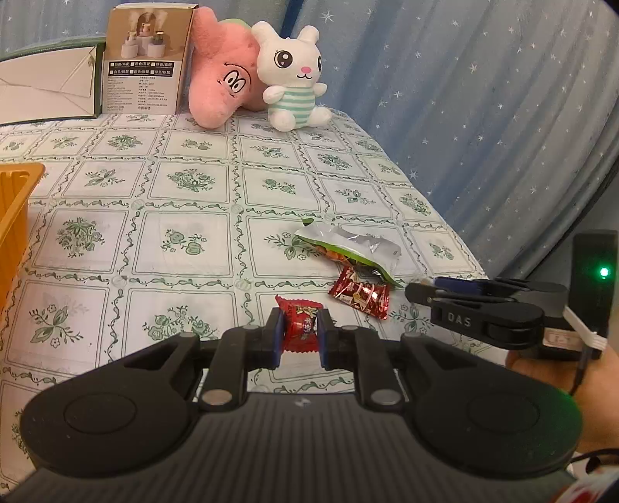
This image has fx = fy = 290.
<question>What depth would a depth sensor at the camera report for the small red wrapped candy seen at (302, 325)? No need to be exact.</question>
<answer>0.13 meters</answer>
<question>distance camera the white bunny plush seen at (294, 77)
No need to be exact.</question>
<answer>0.39 meters</answer>
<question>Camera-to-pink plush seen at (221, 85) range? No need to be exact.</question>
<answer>0.37 meters</answer>
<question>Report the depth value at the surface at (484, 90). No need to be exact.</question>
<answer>0.59 meters</answer>
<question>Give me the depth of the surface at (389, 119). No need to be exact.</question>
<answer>0.72 meters</answer>
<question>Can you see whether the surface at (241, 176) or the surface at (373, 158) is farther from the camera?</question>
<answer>the surface at (373, 158)</answer>
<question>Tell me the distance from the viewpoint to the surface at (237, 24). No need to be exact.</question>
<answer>0.37 meters</answer>
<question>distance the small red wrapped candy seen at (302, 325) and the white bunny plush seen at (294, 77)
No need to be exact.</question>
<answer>0.39 meters</answer>
